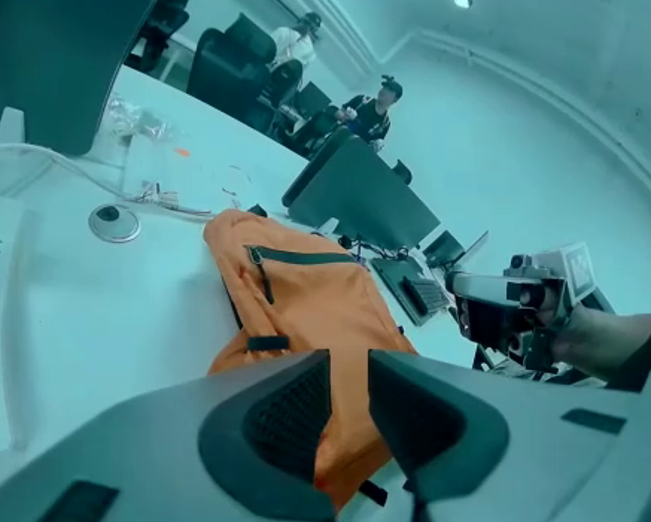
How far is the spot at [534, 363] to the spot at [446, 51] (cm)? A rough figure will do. 354
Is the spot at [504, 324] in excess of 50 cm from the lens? No
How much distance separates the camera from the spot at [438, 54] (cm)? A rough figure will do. 201
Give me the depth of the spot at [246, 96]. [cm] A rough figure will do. 108
